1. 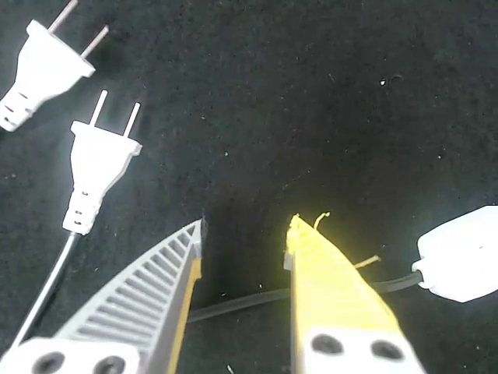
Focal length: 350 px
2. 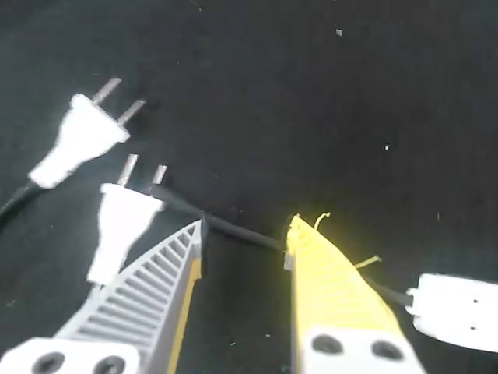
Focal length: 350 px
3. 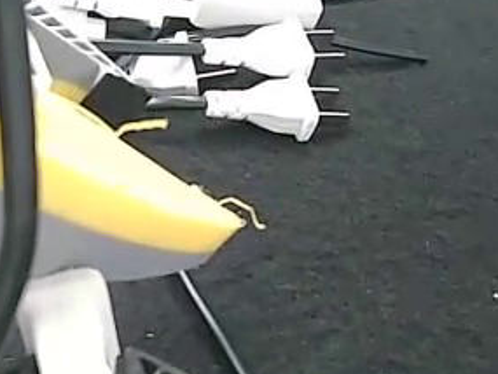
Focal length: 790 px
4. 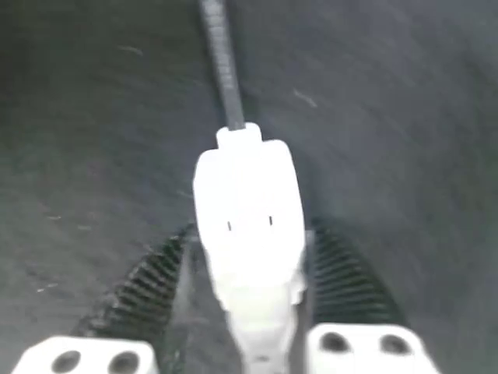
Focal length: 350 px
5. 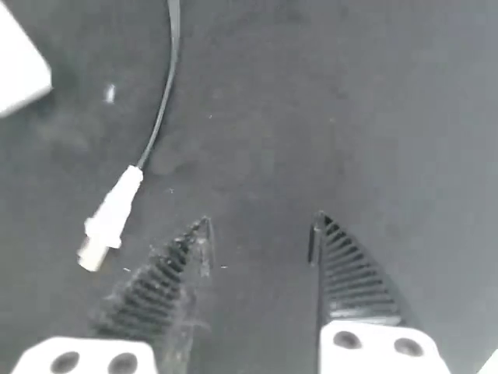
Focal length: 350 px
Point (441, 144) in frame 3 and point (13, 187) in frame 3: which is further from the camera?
Point (441, 144) in frame 3
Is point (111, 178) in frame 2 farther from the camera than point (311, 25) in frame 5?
Nope
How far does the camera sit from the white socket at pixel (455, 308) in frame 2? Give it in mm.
~158 mm
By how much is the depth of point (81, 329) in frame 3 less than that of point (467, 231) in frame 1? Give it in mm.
32 mm
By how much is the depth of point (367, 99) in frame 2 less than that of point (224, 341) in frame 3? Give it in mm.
30 mm
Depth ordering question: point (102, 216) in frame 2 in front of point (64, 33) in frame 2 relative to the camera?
Yep
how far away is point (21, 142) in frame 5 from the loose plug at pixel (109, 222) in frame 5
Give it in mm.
~55 mm
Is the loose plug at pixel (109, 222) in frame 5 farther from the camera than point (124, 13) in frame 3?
Nope
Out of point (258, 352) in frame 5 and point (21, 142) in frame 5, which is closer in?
Point (21, 142) in frame 5
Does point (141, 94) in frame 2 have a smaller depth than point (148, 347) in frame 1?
Nope
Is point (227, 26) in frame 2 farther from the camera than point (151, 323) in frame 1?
Yep
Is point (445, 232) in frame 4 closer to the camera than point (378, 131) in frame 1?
Yep
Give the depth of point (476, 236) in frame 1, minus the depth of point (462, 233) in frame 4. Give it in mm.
28 mm
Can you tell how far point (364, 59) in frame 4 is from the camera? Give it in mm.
~96 mm
